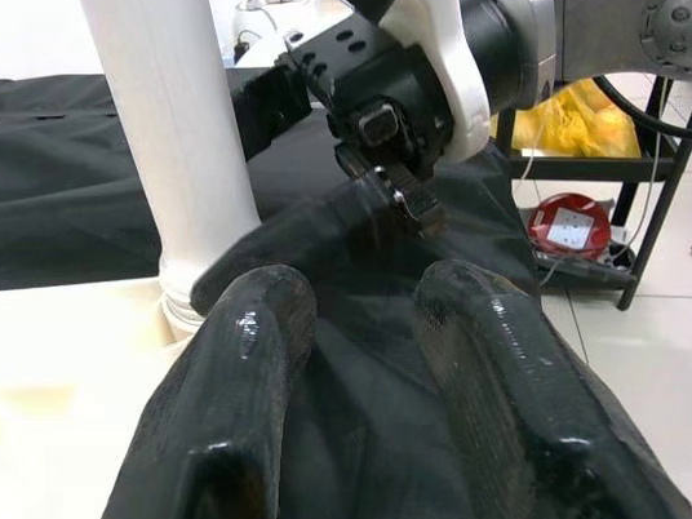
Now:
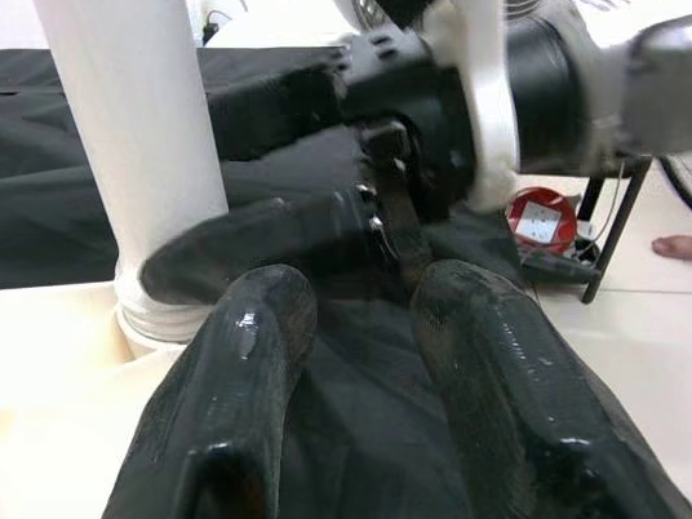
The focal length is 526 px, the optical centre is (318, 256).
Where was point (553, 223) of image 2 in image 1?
[585, 229]
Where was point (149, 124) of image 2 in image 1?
[186, 140]
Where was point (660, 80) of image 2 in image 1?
moved
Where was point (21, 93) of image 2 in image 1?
[69, 116]
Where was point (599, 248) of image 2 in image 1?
[634, 253]
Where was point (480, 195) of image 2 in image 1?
moved
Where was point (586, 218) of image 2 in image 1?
[620, 224]
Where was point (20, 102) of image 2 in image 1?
[67, 124]
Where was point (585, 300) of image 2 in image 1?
[621, 306]
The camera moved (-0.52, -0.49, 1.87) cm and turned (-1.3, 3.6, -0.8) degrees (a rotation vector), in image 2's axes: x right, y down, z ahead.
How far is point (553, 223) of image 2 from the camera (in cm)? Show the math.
Same point in image 1: (585, 229)
Lens distortion: small
With the camera's turn undone = (585, 229) rotated by (1.3, -3.6, 0.8) degrees = (545, 221)
Parallax in x = 545 - 553 = -8 px, too small to triangulate
Estimated depth: about 105.4 cm
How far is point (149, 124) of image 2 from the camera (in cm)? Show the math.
Same point in image 1: (186, 140)
Lens distortion: small
With the camera's turn undone = (186, 140) rotated by (1.3, -3.6, 0.8) degrees = (151, 123)
Parallax in x = 151 - 149 = 2 px, too small to triangulate
Estimated depth: about 13.8 cm
